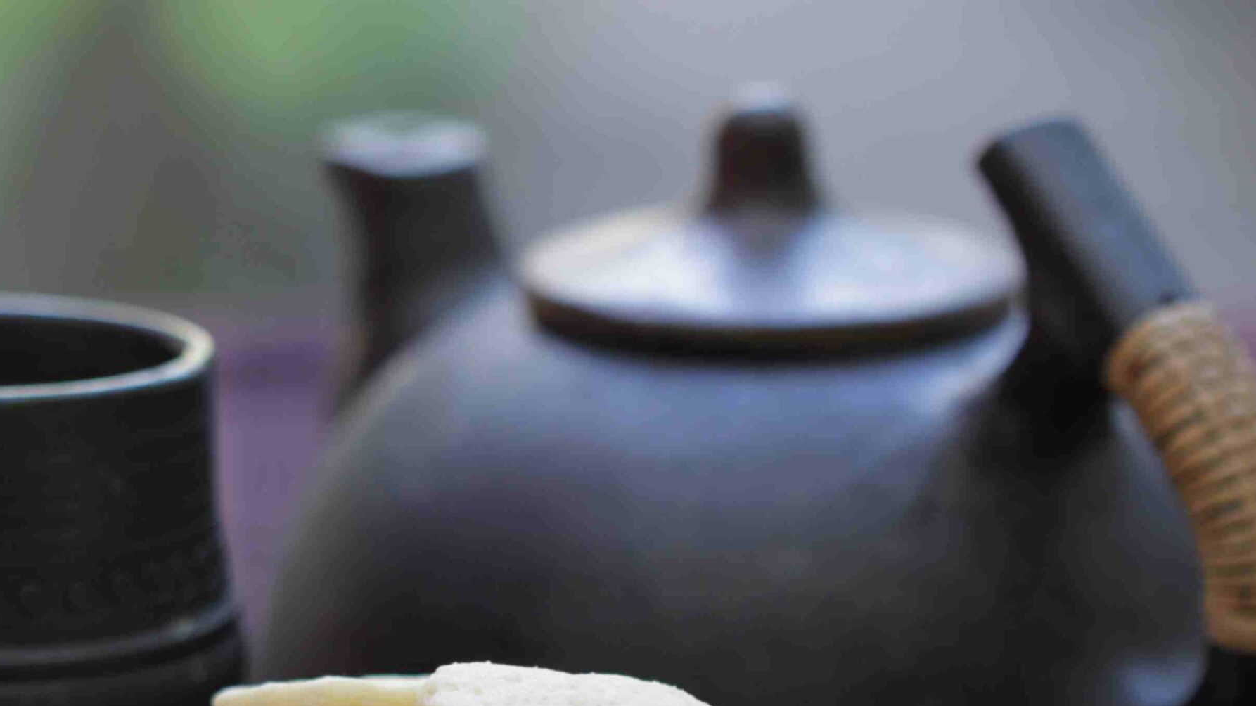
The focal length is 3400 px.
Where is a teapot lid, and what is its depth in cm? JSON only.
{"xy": [765, 263], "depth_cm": 64.6}
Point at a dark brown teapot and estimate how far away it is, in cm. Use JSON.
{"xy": [826, 475], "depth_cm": 60.8}
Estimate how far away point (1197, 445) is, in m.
0.587
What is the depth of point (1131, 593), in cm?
61.0
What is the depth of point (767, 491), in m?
0.607
